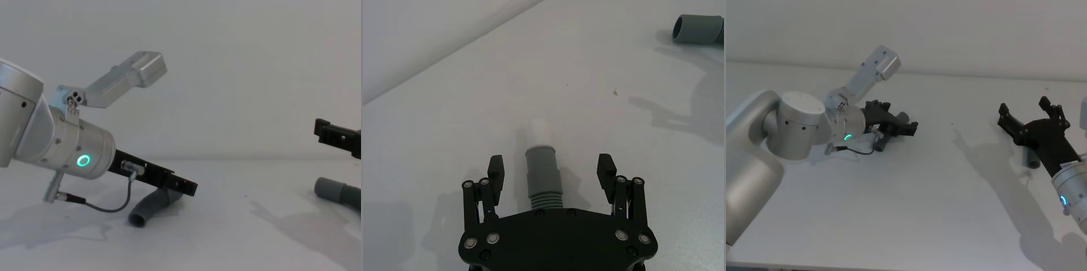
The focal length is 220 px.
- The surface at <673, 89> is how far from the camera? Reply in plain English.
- Seen from the camera, the surface at <673, 89> lies at a depth of 24.2 cm.
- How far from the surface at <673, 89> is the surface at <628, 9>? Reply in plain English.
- The 3D distance between the surface at <628, 9> and the surface at <673, 89> comes to 14.8 cm.
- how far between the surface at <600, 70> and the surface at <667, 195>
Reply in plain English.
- The Euclidean distance from the surface at <600, 70> to the surface at <667, 195> measures 14.8 cm.
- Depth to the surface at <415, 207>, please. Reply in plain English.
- In this image, the depth of the surface at <415, 207> is roughly 16.6 cm.
